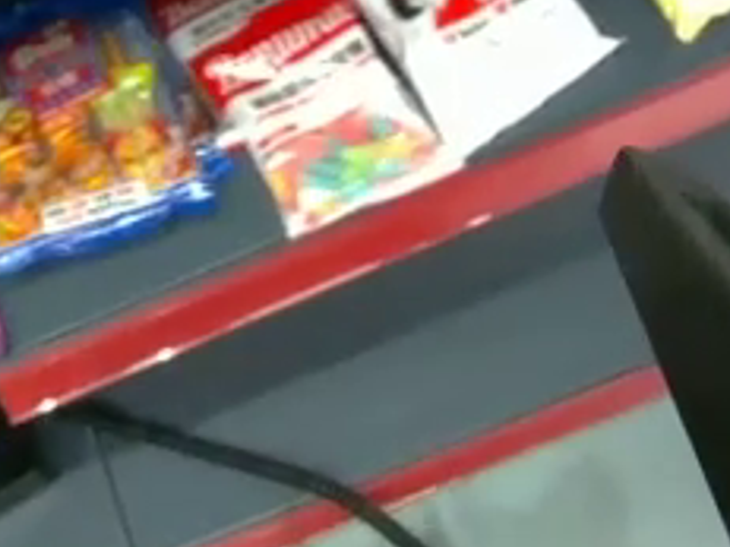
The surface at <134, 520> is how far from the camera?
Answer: It's 102.9 centimeters away.
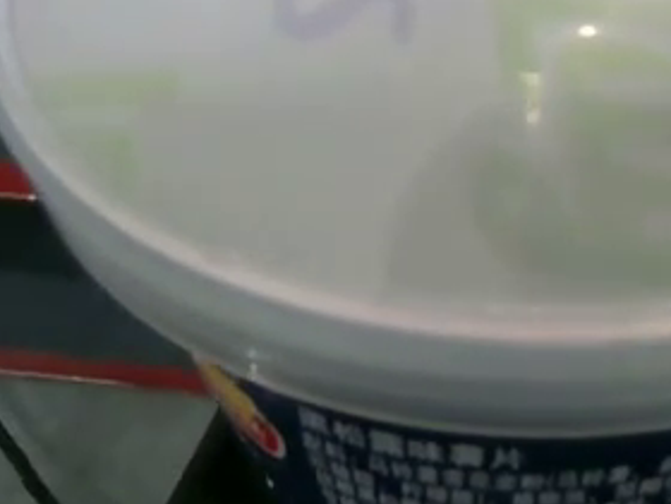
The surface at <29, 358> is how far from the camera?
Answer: It's 115.6 centimeters away.
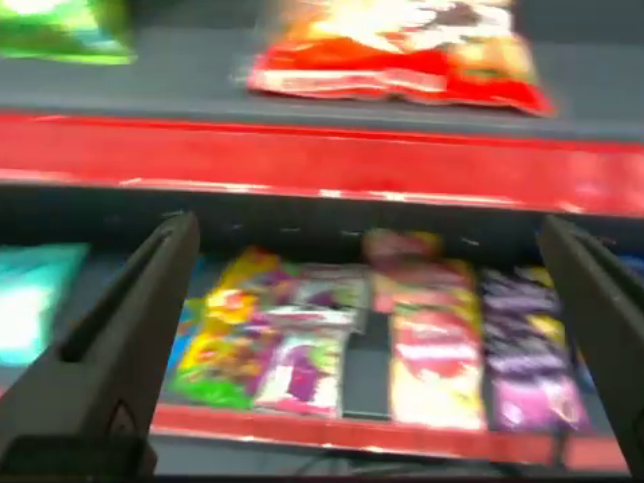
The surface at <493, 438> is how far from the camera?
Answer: It's 53.6 centimeters away.
